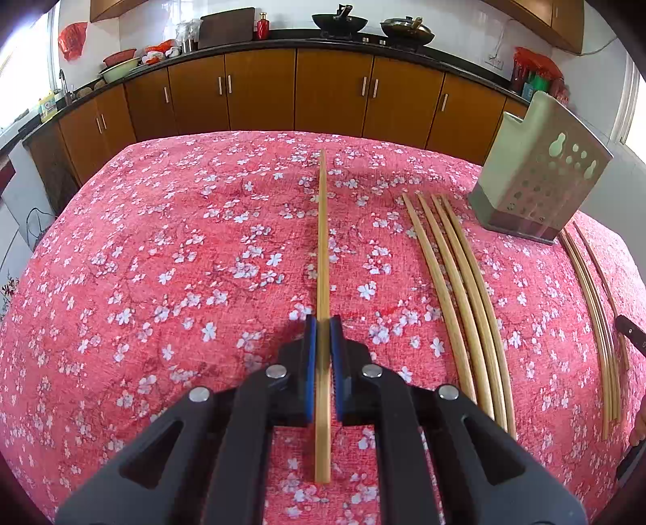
1. Locate the red tablecloth with one point.
[162, 242]
2. Which is at less depth: pixel [371, 185] or pixel [422, 465]?
Pixel [422, 465], I think.
3. Compute the depth of pixel [349, 306] in camera coordinates. No need to be exact.
Depth: 14 cm.
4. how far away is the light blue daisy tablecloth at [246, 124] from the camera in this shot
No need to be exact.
I can't tell, because I don't see any light blue daisy tablecloth.
